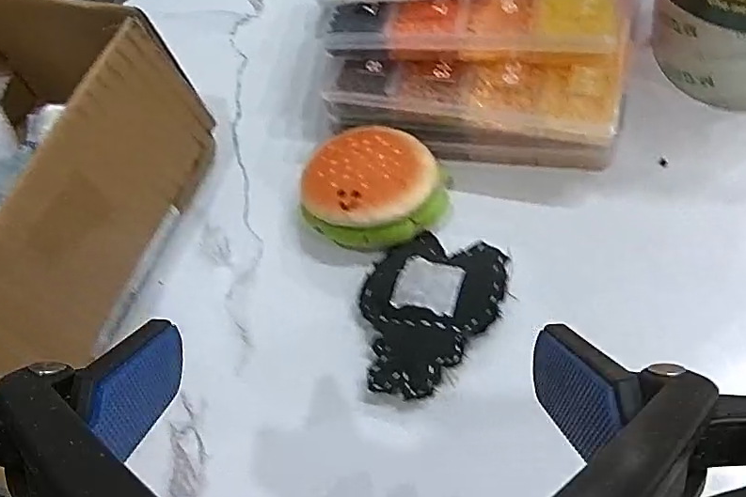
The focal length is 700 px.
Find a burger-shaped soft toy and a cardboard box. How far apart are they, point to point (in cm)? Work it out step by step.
Burger-shaped soft toy: pixel (370, 190), depth ≈ 28.0 cm
Cardboard box: pixel (124, 160), depth ≈ 28.2 cm
Difference across the image ≈ 10.3 cm
Depth difference = 28.2 − 28.0 = 0.2 cm
Distance = √(difference across the image² + depth difference²) = √(10.3² + 0.2²) = 10.3 cm
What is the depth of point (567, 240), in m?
0.281
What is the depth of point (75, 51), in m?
0.328
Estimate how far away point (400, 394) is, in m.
0.260
